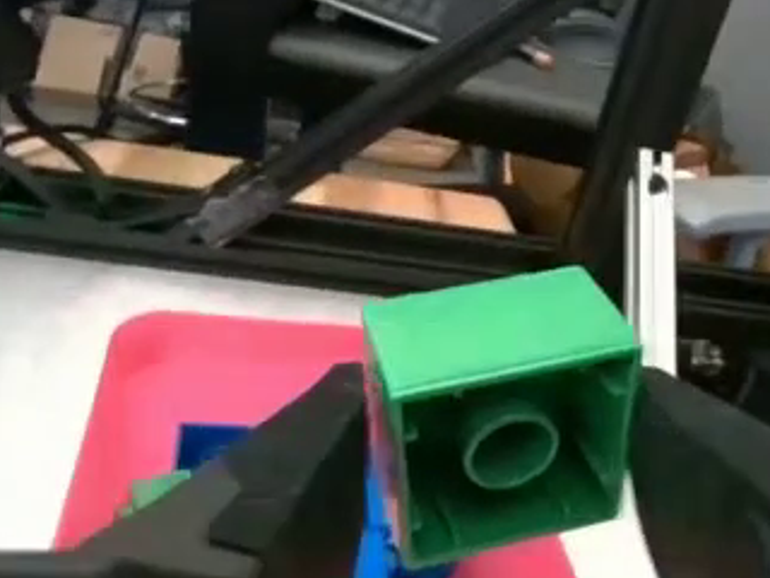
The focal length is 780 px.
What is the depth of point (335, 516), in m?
0.076
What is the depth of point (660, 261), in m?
0.393
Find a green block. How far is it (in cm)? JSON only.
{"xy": [506, 357], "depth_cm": 9.4}
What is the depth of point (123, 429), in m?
0.249
